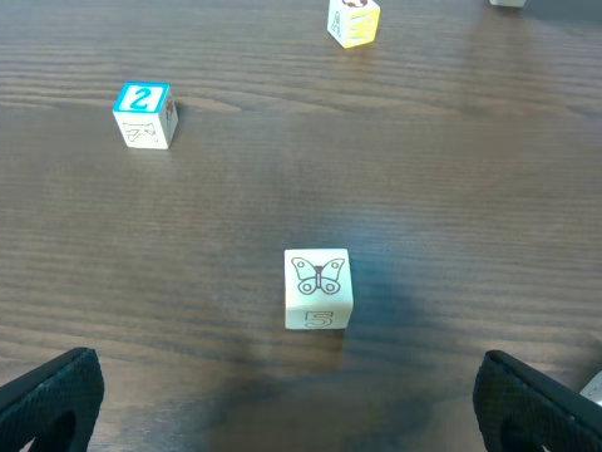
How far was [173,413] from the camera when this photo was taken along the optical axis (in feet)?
0.59

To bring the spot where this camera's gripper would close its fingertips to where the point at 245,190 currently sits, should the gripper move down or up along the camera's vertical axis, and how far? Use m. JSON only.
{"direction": "up", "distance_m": 0.056}

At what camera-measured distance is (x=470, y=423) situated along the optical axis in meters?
0.18

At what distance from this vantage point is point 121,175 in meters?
0.26

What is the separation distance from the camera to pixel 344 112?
0.30 metres

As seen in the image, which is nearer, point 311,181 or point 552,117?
point 311,181

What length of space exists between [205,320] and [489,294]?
0.491ft

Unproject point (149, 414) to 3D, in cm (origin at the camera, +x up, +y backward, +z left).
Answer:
(-8.5, -18.0, 6.8)

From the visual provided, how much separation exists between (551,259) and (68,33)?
0.41 meters

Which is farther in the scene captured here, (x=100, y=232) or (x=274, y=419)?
(x=100, y=232)

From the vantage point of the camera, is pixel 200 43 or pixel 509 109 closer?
pixel 509 109

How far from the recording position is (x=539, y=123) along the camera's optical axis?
0.29 metres

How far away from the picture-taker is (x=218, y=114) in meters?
0.29

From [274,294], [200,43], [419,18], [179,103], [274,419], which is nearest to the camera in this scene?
[274,419]

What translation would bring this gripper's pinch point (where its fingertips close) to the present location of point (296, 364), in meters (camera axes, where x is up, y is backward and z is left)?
(-0.032, -0.099, -0.002)

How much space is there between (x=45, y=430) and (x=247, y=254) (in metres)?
0.16

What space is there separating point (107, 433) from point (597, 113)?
370 mm

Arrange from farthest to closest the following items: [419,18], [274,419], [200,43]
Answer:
[419,18] → [200,43] → [274,419]

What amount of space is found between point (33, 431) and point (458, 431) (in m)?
0.17

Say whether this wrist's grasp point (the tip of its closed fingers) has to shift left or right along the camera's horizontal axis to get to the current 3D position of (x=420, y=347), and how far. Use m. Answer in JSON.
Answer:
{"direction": "right", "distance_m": 0.063}

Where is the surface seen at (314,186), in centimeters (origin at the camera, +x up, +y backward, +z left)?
(2.5, -25.6, -0.8)

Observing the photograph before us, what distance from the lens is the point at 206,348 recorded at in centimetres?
19.7

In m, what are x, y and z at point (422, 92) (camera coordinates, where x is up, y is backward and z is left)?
(0.101, -0.311, -0.091)

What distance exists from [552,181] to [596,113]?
0.09 meters

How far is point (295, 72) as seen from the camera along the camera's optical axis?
1.053 ft

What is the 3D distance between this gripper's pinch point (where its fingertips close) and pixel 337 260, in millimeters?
98

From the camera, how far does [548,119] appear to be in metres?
0.30
